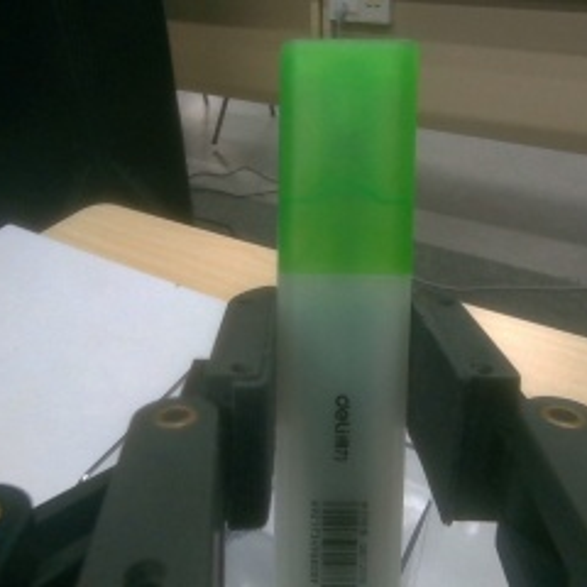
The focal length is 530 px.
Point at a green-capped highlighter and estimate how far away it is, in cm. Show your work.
Location: (348, 79)
Opposite edges: (280, 313), (409, 315)
Apparent size = sqrt((409 - 280)^2 + (315 - 313)^2) = 129 px
True size: about 1.9 cm
Depth = focal length * true size / apparent size = 530 * 1.9 / 129 = 7.8 cm
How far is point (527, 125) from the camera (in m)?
1.394
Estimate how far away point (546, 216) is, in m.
1.774
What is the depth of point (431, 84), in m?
1.467
